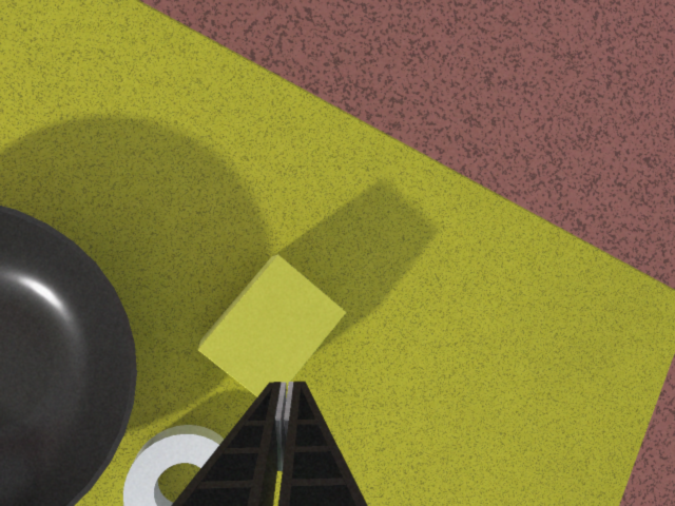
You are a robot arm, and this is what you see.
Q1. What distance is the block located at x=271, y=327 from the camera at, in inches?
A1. Around 11.7 in

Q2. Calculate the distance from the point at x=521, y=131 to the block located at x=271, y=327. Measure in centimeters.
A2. Around 104.3 cm

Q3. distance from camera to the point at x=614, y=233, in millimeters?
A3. Around 1223 mm

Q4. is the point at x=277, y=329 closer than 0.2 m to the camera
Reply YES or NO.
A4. NO

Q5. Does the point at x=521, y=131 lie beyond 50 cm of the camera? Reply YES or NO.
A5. YES

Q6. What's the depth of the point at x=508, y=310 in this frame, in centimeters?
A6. Around 37.6 cm

